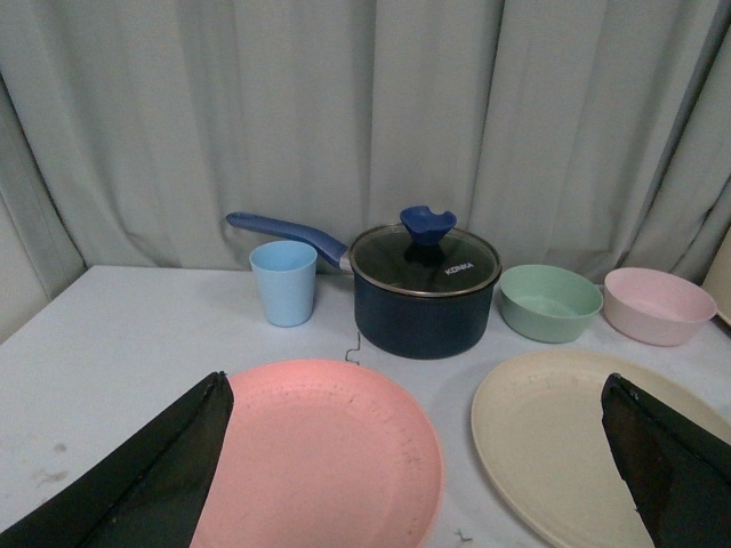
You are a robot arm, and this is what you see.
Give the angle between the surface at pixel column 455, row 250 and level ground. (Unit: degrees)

2

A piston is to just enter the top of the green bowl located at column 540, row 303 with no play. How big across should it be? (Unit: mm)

115

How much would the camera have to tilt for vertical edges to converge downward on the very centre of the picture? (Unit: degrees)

59

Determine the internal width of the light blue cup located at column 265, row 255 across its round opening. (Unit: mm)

68

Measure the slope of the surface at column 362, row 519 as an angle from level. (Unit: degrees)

8

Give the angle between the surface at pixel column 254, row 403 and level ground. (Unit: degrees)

33

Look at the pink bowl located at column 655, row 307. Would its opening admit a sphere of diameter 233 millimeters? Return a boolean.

False

